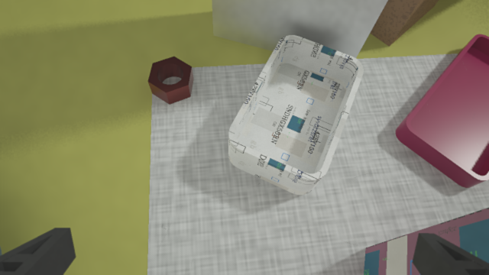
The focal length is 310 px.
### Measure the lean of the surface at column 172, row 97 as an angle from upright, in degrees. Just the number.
0

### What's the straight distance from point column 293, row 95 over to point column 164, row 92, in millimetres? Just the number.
105

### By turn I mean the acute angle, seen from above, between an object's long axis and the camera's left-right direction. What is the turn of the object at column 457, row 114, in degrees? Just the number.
46

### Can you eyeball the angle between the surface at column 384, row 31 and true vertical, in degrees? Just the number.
0

